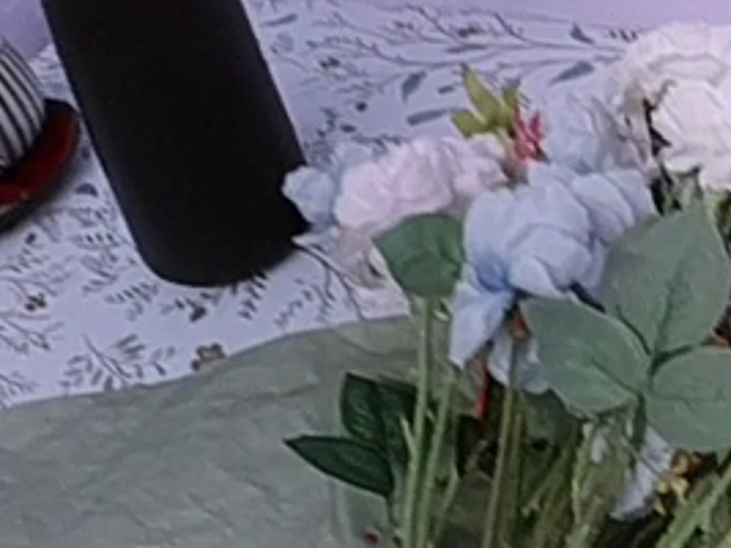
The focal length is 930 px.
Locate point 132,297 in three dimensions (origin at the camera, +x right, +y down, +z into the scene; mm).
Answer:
(-121, 11, 476)

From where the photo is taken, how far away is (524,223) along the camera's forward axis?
11.22 inches

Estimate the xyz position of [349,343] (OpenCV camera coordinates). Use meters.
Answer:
(-0.007, 0.030, 0.406)

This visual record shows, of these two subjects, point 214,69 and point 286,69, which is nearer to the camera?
point 214,69

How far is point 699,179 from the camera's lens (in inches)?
12.04

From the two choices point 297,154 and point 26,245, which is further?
point 26,245

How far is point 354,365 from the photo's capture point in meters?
0.40

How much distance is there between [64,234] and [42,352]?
0.10m

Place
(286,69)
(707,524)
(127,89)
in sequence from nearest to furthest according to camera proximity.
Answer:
(707,524)
(127,89)
(286,69)

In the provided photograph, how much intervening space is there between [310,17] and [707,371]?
48.4 cm

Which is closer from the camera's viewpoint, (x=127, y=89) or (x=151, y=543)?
(x=151, y=543)

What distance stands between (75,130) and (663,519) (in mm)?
456

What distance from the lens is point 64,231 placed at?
0.54 meters

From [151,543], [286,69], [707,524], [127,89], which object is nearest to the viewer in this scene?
[707,524]

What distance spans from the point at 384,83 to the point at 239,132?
176 mm

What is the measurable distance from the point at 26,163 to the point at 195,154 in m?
0.22

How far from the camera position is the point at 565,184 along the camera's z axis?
12.54 inches

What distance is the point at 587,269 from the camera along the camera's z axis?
0.976 feet

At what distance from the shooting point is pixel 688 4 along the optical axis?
0.53 meters

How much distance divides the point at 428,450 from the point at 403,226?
0.260 feet

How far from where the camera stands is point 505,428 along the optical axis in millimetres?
290

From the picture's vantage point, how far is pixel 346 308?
0.43m

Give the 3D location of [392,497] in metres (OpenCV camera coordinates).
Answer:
(0.009, 0.079, 0.323)
